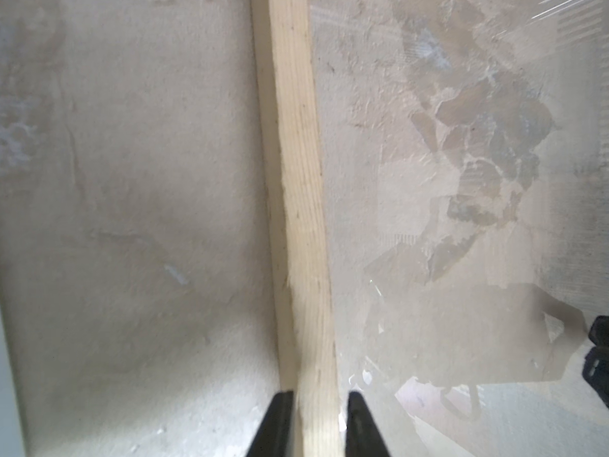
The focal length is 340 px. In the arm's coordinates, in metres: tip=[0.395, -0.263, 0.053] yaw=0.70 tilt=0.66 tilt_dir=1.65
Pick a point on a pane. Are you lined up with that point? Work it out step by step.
Pane: pixel (495, 34)
Going straight down, the gripper lands at: (290, 384)
Gap right in the picture: about 0.114 m
Gap up in the picture: about 0.143 m
Picture right, in the arm's axes = (cos(yaw), sin(yaw)) = (cos(0.70), sin(0.70)) = (0.765, 0.644)
Picture up, in the arm's axes = (-sin(yaw), cos(yaw)) = (-0.644, 0.765)
Move = gap right * picture right + gap up * picture up = 0.114 * (0.765, 0.644) + 0.143 * (-0.644, 0.765) = (-0.005, 0.183) m
Target = tip + move = (0.395, -0.263) + (-0.005, 0.183) = (0.390, -0.080) m
Length of the move = sqrt((-0.005)^2 + 0.183^2) = 0.183 m
Lined up (within 0.02 m)? 0.183 >= 0.02, so no
